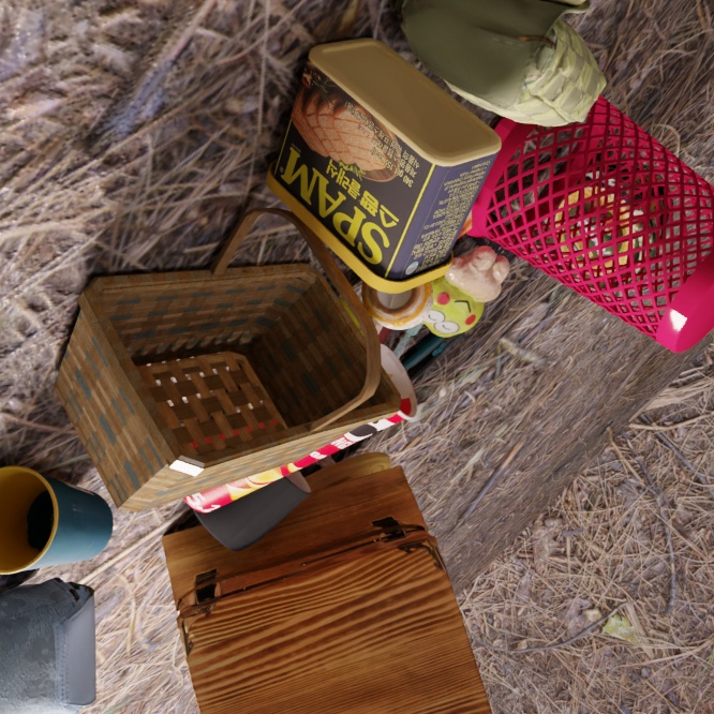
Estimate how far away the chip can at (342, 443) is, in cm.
86.8
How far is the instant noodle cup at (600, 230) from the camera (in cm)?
107.3
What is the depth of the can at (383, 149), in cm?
64.0
